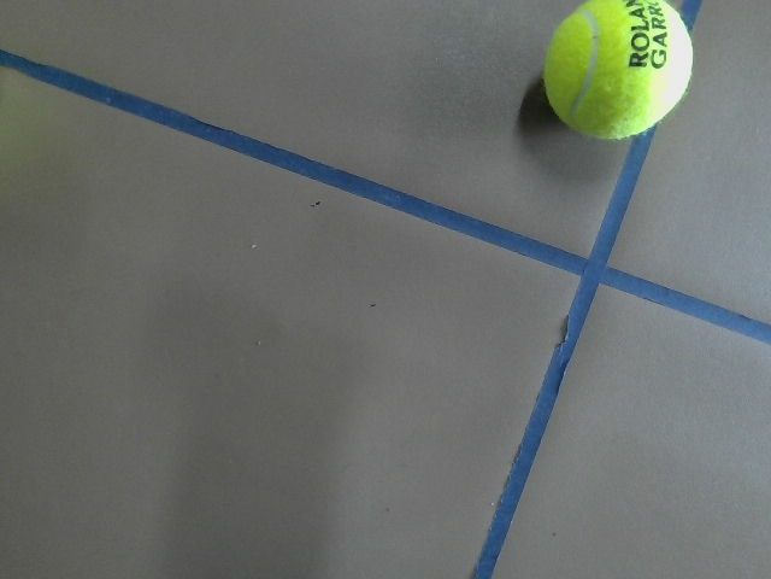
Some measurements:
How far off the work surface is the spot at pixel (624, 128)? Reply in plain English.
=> The spot at pixel (624, 128) is 4.3 cm above the work surface.
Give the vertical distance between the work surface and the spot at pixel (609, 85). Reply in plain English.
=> Relative to the work surface, the height of the spot at pixel (609, 85) is 5.6 cm.
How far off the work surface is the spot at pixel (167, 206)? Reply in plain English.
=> The spot at pixel (167, 206) is 0.0 cm above the work surface.
